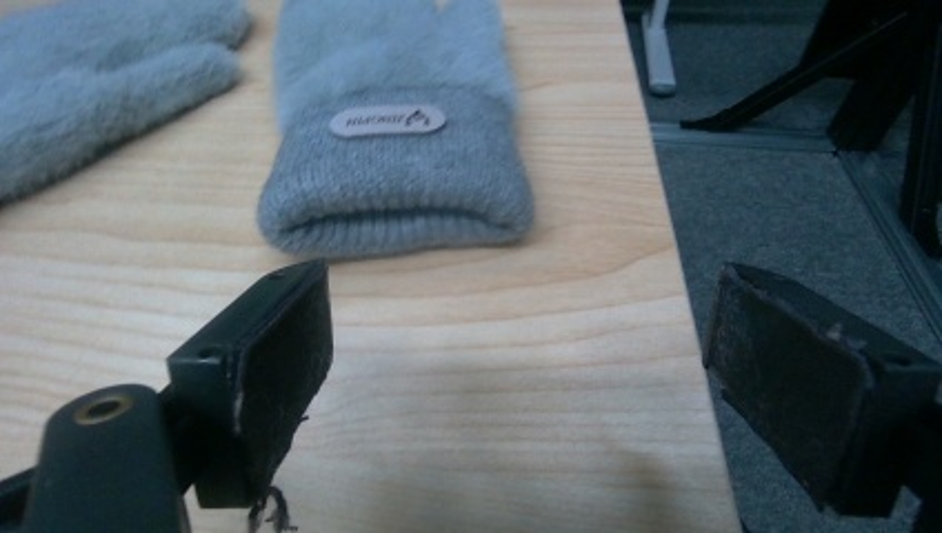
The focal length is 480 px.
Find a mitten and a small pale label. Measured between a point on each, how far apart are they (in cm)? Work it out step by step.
Mitten: pixel (396, 180), depth ≈ 14.1 cm
Small pale label: pixel (383, 118), depth ≈ 15.8 cm
Offset in the image plane ≈ 2.4 cm
Depth offset = 15.8 − 14.1 = 1.7 cm
Total distance = √(offset in the image plane² + depth offset²) = √(2.4² + 1.7²) = 2.9 cm
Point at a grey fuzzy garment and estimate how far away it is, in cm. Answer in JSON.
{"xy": [112, 63], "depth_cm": 21.4}
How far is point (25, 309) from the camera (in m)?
0.153
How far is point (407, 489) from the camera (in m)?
0.113
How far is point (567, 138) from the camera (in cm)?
20.3
